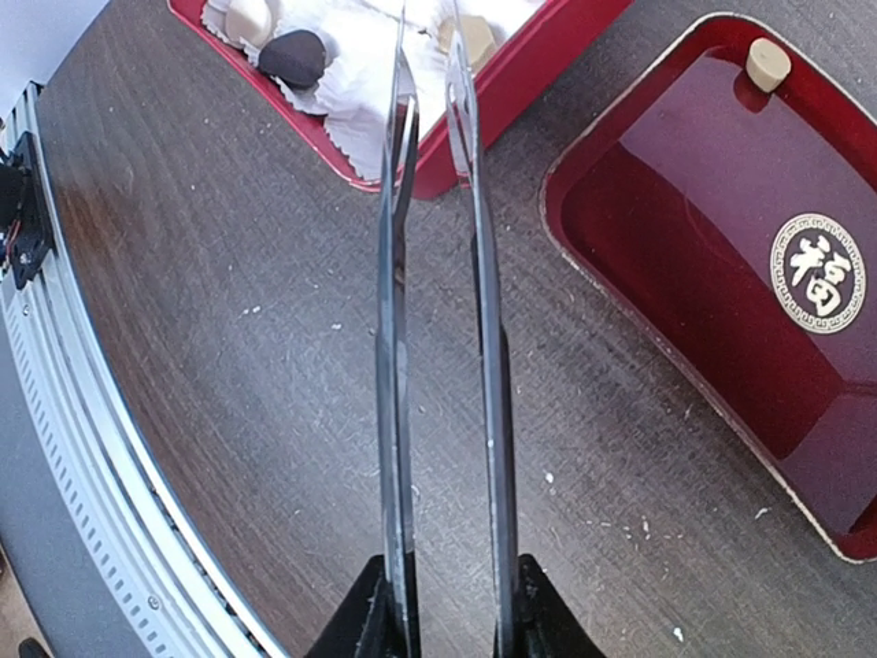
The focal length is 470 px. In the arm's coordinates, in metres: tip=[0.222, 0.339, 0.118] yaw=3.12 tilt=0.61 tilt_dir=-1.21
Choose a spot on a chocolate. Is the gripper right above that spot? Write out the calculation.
Chocolate: pixel (293, 55)
Going straight down, the gripper lands at: (513, 483)
Gap right in the picture ~ -0.088 m
Gap up in the picture ~ 0.200 m
Picture right, in the arm's axes = (cos(yaw), sin(yaw)) = (cos(3.12), sin(3.12)) = (-1.000, 0.022)
Picture up, in the arm's axes = (-sin(yaw), cos(yaw)) = (-0.022, -1.000)
Move = gap right * picture right + gap up * picture up = -0.088 * (-1.000, 0.022) + 0.200 * (-0.022, -1.000) = (0.084, -0.202) m
Goal = tip + move = (0.222, 0.339) + (0.084, -0.202) = (0.306, 0.137) m
Distance to move = sqrt(0.084**2 + (-0.202)**2) = 0.219 m
Lined up (within 0.02 m)? 0.219 >= 0.02, so no
